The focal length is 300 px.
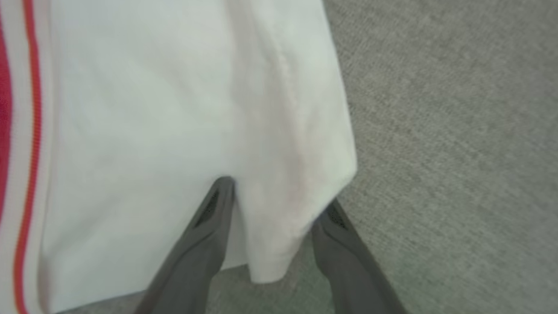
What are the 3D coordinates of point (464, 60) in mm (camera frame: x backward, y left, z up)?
(-103, -63, 33)

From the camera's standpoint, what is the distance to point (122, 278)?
9.5 centimetres

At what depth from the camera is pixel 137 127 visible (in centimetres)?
9.9

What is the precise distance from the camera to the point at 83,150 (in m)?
0.098

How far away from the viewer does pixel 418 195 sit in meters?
0.099

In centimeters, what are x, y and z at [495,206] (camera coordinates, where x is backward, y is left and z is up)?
(-10.2, -7.2, -1.6)

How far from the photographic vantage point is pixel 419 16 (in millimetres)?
103

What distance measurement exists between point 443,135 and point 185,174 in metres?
0.088

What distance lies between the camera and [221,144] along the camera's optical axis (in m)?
0.102

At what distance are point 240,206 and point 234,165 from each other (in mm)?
14

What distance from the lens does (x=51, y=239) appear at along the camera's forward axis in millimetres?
93

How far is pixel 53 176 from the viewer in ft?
0.317

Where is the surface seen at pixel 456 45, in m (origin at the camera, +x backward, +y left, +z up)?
(-0.103, -0.060, 0.038)

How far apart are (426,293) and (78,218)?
0.120m

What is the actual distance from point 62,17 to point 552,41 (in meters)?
0.173

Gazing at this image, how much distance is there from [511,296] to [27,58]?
18.3 cm

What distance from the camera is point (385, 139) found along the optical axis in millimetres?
99

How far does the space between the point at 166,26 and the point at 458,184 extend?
0.369 feet
